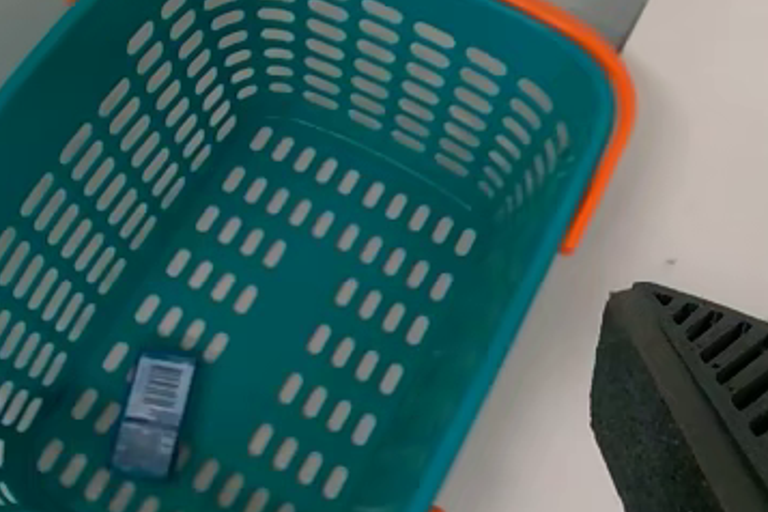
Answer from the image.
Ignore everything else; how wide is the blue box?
3.6 cm
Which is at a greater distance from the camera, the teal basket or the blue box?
the blue box
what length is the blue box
7.4 cm
